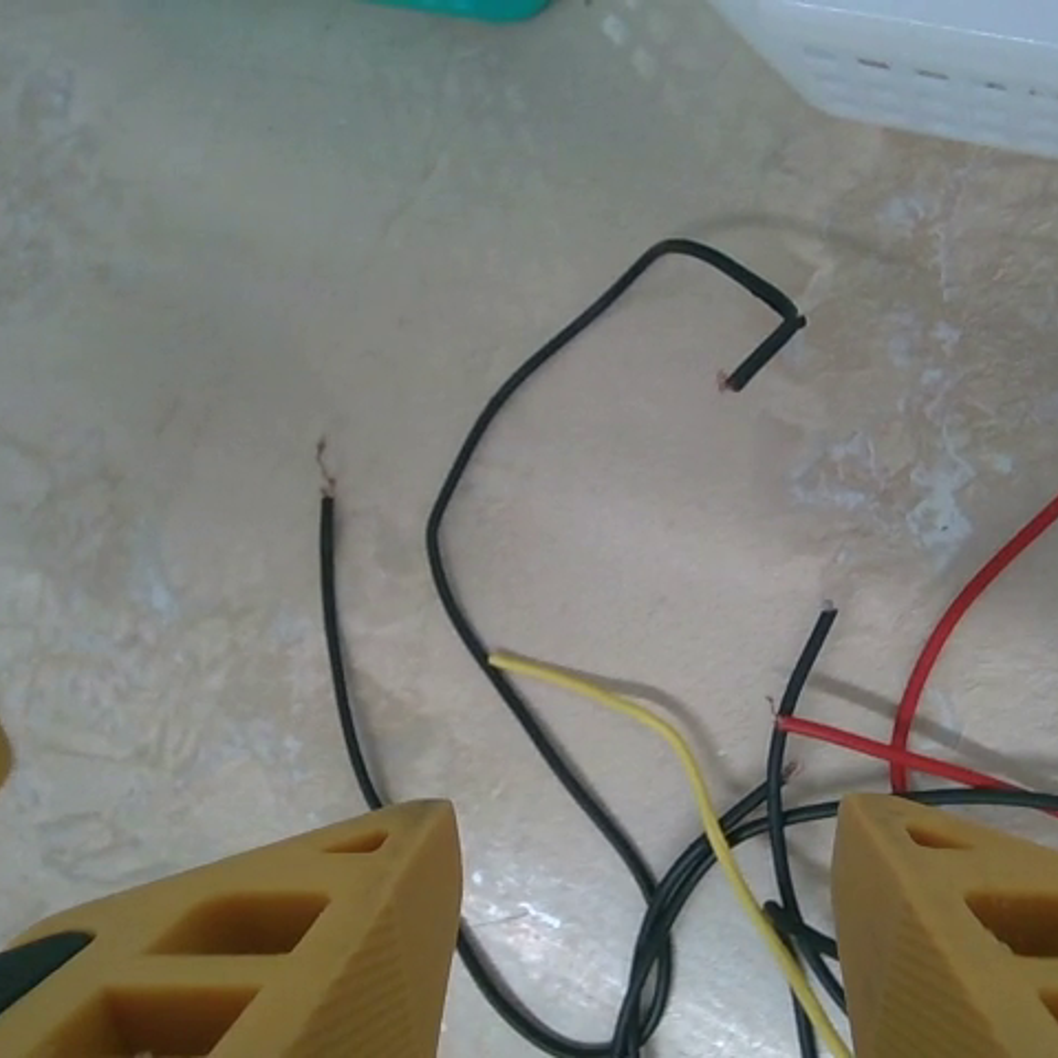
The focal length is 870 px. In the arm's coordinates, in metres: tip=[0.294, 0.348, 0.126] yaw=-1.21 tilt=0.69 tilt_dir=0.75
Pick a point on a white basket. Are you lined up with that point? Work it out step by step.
White basket: at (1030, 82)
Spot straight below the gripper: (785, 751)
Error right in the picture ≈ 0.051 m
Error up in the picture ≈ 0.116 m
Picture right, in the arm's axes = (cos(yaw), sin(yaw)) = (cos(-1.21), sin(-1.21)) = (0.353, -0.936)
Picture up, in the arm's axes = (-sin(yaw), cos(yaw)) = (0.936, 0.353)
Move = error right × picture right + error up × picture up = 0.051 × (0.353, -0.936) + 0.116 × (0.936, 0.353) = (0.127, -0.007) m
Goal = tip + move = (0.294, 0.348) + (0.127, -0.007) = (0.421, 0.341) m
Length of the move = √(0.127² + (-0.007)²) = 0.127 m
Lined up (within 0.02 m)? 0.127 ≥ 0.02, so no
